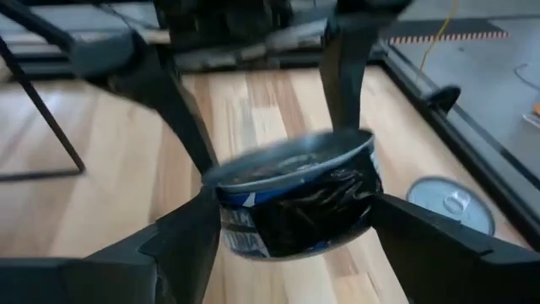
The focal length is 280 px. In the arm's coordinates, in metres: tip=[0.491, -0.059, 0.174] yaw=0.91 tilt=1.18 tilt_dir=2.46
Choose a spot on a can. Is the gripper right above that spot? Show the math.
Can: at (295, 188)
Going straight down, the gripper lands at: (300, 200)
Gap right in the image ≈ -0.004 m
Gap up in the image ≈ -0.005 m (measured parallel to the ground, though from here the point appears above the landing spot)
Image right, in the arm's axes = (cos(yaw), sin(yaw)) = (cos(0.91), sin(0.91)) = (0.614, 0.790)
Image up, in the arm's axes = (-sin(yaw), cos(yaw)) = (-0.790, 0.614)
Move = gap right · image right + gap up · image up = -0.004 · (0.614, 0.790) + (-0.005) · (-0.790, 0.614) = (0.001, -0.006) m
Target = tip + move = (0.491, -0.059) + (0.001, -0.006) = (0.492, -0.065) m
Length of the move = √(0.001² + (-0.006)²) = 0.006 m
Lined up (within 0.02 m)? 0.006 < 0.02, so yes
